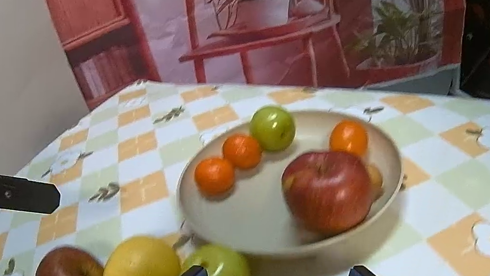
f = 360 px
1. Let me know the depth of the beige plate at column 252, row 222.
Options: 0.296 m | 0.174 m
0.296 m
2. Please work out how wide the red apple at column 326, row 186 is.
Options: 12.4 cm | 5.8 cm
5.8 cm
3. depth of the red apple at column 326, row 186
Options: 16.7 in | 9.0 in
9.0 in
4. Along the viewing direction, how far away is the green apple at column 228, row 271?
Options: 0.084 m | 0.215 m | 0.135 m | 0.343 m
0.215 m
